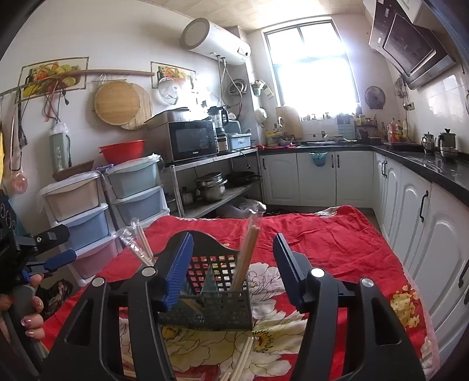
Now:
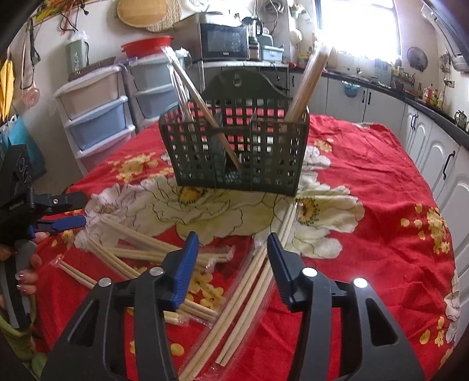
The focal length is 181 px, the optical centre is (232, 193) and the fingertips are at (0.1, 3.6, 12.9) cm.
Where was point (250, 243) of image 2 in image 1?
[217, 370]
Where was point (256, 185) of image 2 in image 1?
[219, 325]
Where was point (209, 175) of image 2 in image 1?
[181, 318]
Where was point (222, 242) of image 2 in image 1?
[196, 370]
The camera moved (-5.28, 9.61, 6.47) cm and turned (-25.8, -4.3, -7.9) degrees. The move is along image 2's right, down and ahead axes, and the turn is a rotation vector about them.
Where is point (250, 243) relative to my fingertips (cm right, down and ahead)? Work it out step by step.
In image 1: (217, 370)
Lens distortion: too large to triangulate
Depth by eye ≈ 18.2 cm
Right of the camera ≈ 1.9 cm
Down from the camera ≈ 5.3 cm
From the fingertips = (right, down, depth) - fingertips = (1.9, 5.3, 18.2) - (0.1, 3.6, 12.9) = (1.8, 1.7, 5.3) cm
Would closing now pinch that exact spot? no
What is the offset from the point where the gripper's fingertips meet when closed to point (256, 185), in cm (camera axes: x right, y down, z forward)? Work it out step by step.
In image 1: (219, 325)
Lens distortion: too large to triangulate
Depth by eye ≈ 23.0 cm
Right of the camera = (x - centre x) × depth / focal length = (256 - 232) × 23.0 / 181 = 3.0 cm
Down from the camera = (y - centre y) × depth / focal length = (185 - 193) × 23.0 / 181 = -1.0 cm
From the fingertips = (right, down, depth) - fingertips = (3.0, -1.0, 23.0) - (0.1, 3.6, 12.9) = (2.9, -4.6, 10.1) cm
Would closing now pinch that exact spot? no
